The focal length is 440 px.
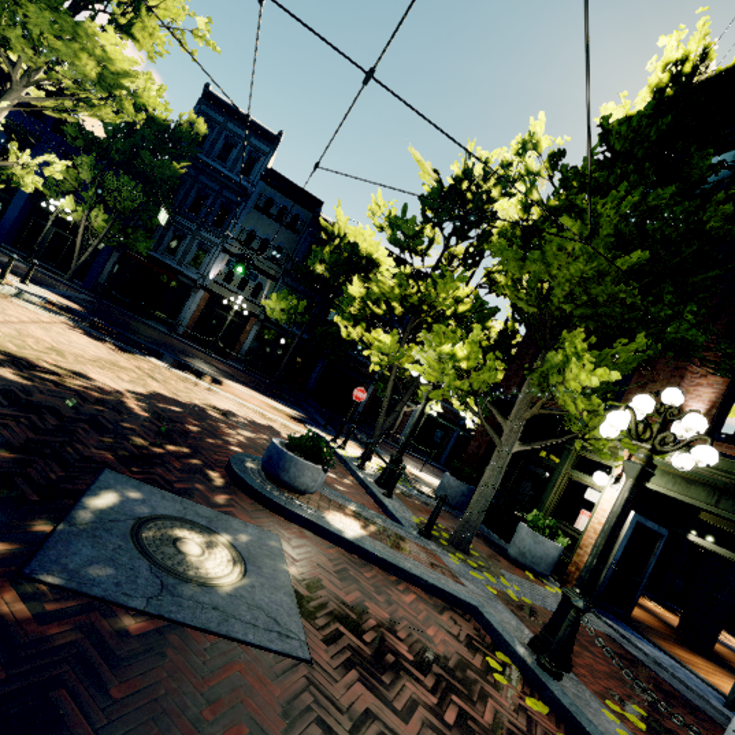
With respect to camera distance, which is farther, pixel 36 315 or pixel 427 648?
pixel 36 315

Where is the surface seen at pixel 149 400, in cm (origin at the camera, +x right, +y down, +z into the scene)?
(-418, 62, 820)

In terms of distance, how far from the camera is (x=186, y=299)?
89.9 ft

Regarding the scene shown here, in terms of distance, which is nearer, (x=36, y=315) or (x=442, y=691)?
(x=442, y=691)

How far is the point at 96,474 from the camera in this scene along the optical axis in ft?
14.2

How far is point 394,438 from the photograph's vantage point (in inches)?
1301

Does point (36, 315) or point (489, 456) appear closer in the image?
point (36, 315)

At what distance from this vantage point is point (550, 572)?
10.1 meters

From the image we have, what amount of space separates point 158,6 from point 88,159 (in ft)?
49.2

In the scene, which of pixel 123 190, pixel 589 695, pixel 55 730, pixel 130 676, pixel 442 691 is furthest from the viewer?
pixel 123 190

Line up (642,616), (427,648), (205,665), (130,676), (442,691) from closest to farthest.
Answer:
(130,676) < (205,665) < (442,691) < (427,648) < (642,616)

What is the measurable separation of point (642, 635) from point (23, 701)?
10956 millimetres

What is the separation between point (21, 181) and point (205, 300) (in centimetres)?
1688

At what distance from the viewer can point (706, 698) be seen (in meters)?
7.18

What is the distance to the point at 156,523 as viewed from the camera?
399 cm

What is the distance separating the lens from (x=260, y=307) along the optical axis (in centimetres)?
2790

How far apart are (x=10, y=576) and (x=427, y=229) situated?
14.6 metres

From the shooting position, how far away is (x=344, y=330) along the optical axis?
14286mm

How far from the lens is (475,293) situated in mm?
16889

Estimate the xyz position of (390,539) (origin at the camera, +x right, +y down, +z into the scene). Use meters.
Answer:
(0.35, 2.75, 7.02)

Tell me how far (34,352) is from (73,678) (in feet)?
22.9

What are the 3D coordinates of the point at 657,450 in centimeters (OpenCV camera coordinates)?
(354, 102, 552)

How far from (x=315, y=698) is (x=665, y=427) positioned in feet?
31.7
